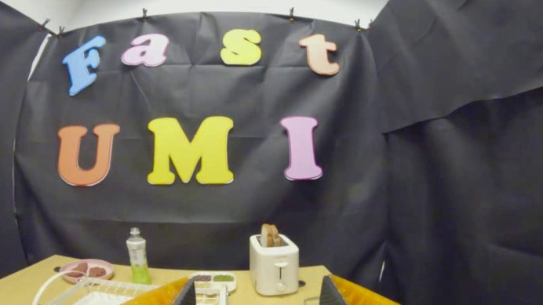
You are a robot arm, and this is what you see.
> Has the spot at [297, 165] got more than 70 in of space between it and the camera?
No
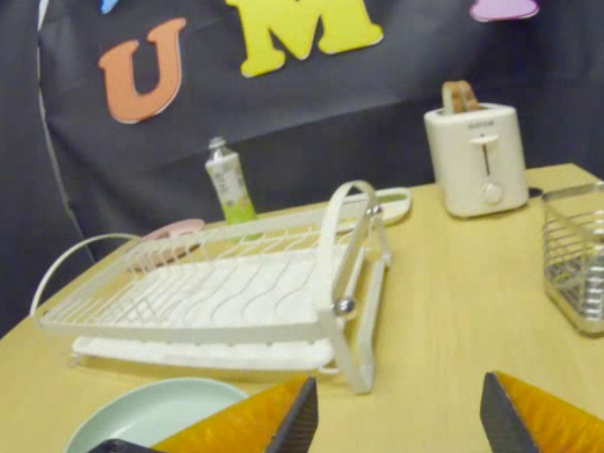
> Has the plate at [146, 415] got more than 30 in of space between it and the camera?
No
